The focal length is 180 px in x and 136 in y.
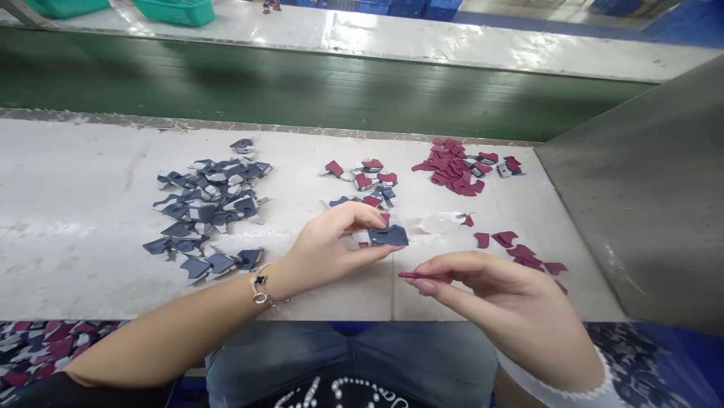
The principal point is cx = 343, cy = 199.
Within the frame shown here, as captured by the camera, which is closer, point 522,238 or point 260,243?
point 260,243

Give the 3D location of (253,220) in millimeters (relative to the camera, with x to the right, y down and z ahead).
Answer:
(-136, 42, 269)

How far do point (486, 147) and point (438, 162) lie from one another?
0.14 meters

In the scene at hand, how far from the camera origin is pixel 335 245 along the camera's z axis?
0.525ft

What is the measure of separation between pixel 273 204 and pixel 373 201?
0.17 meters

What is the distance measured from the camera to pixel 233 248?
0.26 metres

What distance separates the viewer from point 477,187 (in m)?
0.34

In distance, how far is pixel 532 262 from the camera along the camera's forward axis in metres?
0.28

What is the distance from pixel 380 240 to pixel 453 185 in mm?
252

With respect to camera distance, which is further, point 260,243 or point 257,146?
point 257,146

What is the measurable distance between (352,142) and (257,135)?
194 mm

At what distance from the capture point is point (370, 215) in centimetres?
16.7

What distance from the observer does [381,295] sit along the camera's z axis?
9.68 inches

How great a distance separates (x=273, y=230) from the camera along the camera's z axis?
280 millimetres

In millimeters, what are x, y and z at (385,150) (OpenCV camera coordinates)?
(89, -134, 366)

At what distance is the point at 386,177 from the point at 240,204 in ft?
0.80

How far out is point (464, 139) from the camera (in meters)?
0.39

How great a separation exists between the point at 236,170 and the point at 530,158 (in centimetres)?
59.2

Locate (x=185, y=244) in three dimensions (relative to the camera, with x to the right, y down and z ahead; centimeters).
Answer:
(-22.2, 8.4, 24.9)

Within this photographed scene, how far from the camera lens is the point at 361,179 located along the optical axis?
1.026 feet
